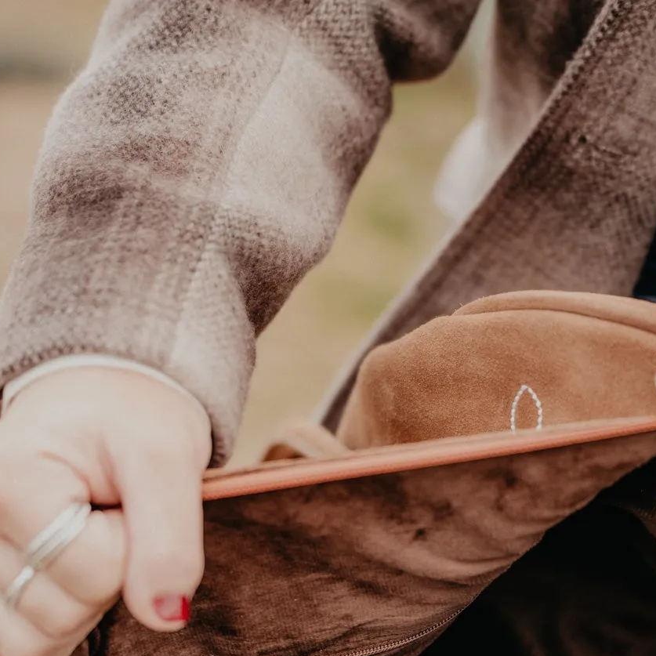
> What's the overall length of the stacked ring on finger near <47, 549>?
A. 6 centimetres B. 3 centimetres C. 1 centimetre D. 11 centimetres
B
> Please tell me the depth of the stacked ring on finger near <47, 549> as seen from the camera.
A. 31 centimetres B. 8 centimetres C. 16 centimetres D. 61 centimetres
A
